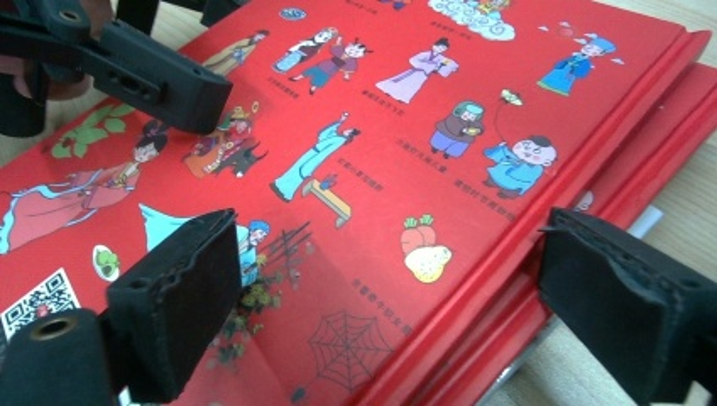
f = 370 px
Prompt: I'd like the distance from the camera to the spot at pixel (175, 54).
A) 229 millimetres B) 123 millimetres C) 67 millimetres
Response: B

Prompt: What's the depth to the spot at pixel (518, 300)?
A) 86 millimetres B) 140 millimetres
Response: A

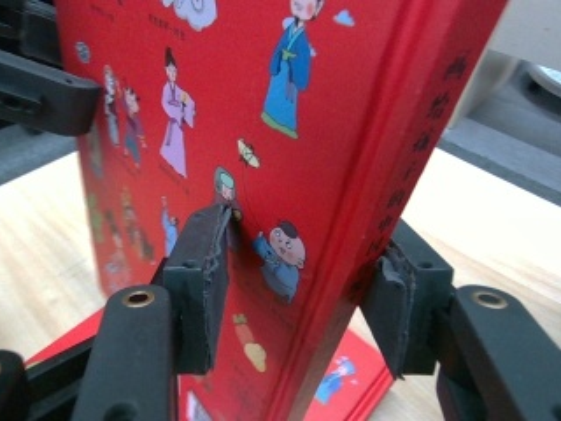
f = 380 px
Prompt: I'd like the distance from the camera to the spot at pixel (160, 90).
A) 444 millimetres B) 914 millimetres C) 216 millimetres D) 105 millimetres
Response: D

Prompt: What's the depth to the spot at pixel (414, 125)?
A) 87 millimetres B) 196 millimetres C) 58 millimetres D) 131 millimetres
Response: C

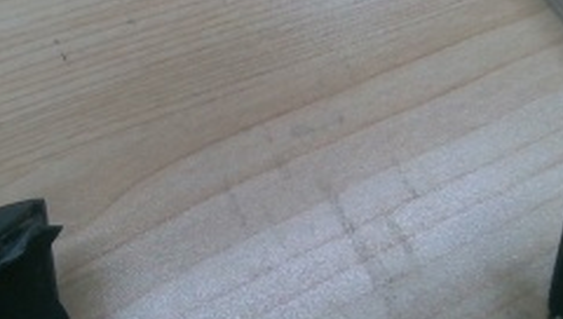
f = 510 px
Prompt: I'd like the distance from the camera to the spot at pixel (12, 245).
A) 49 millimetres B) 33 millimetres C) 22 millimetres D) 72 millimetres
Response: D

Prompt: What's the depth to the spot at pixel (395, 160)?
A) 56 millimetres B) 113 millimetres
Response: B

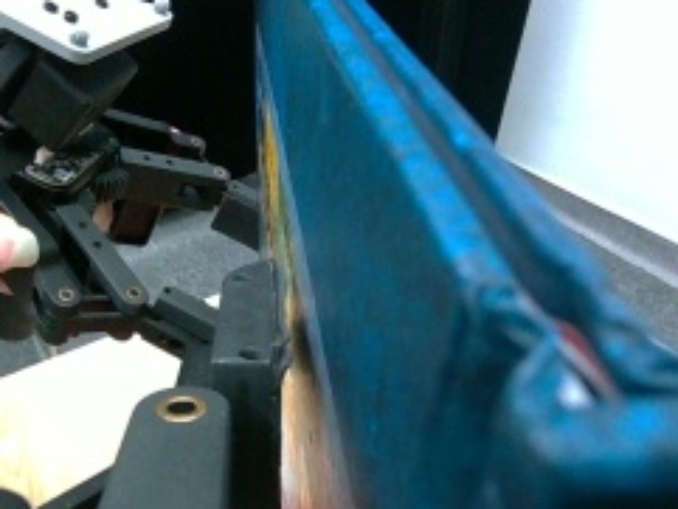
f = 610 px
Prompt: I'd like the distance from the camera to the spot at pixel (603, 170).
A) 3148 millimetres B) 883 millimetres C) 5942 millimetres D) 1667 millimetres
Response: D

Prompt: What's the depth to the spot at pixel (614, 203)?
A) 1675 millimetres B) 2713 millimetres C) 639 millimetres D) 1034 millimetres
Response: A

